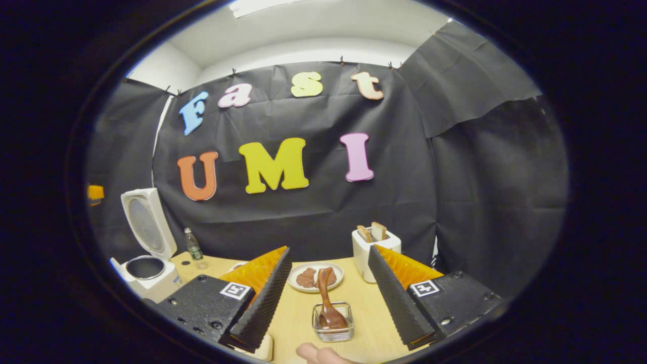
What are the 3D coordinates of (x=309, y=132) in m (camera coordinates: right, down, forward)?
(-0.087, -0.332, 0.865)

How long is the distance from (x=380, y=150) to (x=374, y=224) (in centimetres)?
52.5

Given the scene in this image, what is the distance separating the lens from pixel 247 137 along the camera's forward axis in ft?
2.685

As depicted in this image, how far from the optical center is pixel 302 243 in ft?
2.774

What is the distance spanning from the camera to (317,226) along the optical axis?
85.4 centimetres

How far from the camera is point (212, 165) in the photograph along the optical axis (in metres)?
0.770

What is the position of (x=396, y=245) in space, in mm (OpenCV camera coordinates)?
(213, 209, 428)

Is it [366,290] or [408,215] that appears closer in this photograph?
[366,290]

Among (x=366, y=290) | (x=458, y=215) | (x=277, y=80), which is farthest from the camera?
(x=277, y=80)

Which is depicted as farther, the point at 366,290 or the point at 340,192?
the point at 340,192

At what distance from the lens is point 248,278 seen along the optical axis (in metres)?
0.081

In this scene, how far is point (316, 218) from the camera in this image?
0.856m

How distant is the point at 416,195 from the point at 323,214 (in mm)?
565

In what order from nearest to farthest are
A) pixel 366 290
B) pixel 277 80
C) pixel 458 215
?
pixel 366 290, pixel 458 215, pixel 277 80

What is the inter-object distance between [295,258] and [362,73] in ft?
4.928

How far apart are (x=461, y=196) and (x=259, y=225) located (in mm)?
1137

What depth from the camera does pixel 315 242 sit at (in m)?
0.850

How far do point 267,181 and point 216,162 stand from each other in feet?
1.137

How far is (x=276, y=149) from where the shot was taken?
85.0 centimetres

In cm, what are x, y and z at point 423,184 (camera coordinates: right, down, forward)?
(59.6, 0.0, 86.6)

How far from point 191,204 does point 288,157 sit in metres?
0.688

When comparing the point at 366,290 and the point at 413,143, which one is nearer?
the point at 366,290

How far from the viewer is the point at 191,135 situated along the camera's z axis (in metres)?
0.715
